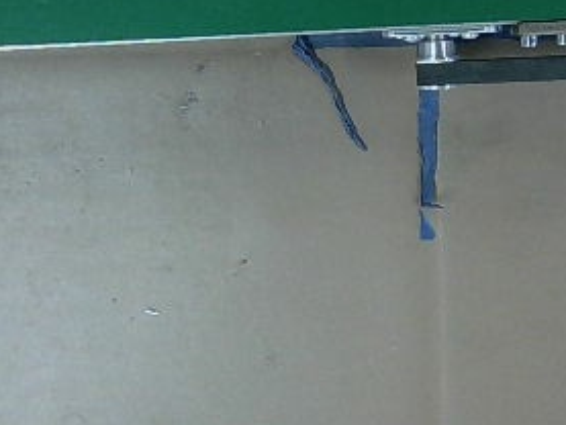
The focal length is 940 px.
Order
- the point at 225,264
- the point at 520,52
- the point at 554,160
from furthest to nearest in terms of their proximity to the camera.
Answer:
the point at 225,264 > the point at 554,160 > the point at 520,52

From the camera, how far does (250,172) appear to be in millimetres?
468

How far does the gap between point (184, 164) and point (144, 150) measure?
21mm

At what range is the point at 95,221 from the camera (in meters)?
0.48

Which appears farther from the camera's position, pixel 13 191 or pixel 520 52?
pixel 13 191

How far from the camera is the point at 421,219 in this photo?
0.46 m

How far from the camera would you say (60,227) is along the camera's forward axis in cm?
48.4

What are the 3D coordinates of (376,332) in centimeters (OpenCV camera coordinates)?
(4.7, 6.0, 47.6)

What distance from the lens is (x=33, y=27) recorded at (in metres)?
0.40

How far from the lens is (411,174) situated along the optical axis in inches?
18.07

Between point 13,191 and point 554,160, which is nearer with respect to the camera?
point 554,160

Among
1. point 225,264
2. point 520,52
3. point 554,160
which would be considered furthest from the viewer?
point 225,264

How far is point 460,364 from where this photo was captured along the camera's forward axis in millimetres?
475

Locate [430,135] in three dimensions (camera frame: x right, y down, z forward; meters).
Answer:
(0.071, -0.037, 0.454)

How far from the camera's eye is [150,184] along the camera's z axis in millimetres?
475

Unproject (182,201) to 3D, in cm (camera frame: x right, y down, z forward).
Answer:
(-4.9, -0.6, 47.5)

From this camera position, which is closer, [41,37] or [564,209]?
[41,37]

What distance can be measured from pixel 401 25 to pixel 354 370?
18.7 cm

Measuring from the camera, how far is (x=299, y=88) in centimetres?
45.7

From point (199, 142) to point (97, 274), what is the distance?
0.09 metres

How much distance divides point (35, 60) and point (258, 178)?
121mm

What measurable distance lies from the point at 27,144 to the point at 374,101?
171 mm

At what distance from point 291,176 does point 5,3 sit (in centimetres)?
15.2
